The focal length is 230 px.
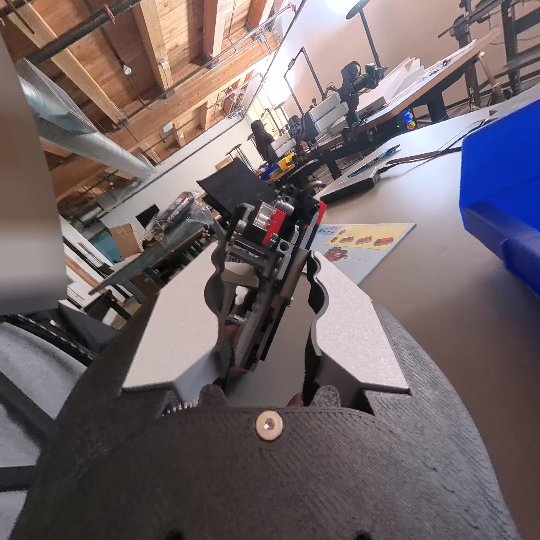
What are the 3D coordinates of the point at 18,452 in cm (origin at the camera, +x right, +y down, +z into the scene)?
(-18.3, 13.3, 16.5)

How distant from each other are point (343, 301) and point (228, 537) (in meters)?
0.07

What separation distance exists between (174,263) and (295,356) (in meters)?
2.81

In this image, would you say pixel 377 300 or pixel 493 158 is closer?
pixel 493 158

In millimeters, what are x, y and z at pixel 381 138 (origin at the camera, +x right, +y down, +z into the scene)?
(593, -701, 1205)

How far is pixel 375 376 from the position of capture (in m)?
0.07

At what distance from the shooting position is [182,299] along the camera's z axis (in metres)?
0.09

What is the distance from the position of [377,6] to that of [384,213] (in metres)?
4.83

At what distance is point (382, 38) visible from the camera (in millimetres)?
3414

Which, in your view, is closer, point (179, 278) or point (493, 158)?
point (179, 278)

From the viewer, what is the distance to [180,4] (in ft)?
11.41

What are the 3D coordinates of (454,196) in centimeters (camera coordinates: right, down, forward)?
(24.0, -9.6, 29.5)

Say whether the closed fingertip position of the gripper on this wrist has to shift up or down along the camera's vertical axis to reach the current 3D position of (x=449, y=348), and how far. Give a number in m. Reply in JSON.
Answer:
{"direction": "down", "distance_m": 0.071}

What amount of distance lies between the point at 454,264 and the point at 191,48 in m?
6.30

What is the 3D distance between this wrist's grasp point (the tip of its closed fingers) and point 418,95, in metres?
1.36

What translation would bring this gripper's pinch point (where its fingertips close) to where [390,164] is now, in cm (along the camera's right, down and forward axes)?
(27.9, -22.9, 37.0)

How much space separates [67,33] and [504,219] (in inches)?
150.92

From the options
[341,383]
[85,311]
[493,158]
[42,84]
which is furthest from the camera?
[42,84]

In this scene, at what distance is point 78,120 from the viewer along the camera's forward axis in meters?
2.59

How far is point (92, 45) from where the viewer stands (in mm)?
3143

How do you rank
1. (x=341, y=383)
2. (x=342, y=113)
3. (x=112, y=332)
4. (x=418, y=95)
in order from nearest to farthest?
(x=341, y=383), (x=112, y=332), (x=418, y=95), (x=342, y=113)

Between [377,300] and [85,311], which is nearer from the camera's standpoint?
[377,300]

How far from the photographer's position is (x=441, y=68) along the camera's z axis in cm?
110.5

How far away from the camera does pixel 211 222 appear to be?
1.78 m

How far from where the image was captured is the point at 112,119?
14.139ft

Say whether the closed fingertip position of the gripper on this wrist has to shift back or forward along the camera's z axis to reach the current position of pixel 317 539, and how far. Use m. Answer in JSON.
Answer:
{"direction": "back", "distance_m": 0.116}

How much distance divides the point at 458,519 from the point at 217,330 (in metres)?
0.07
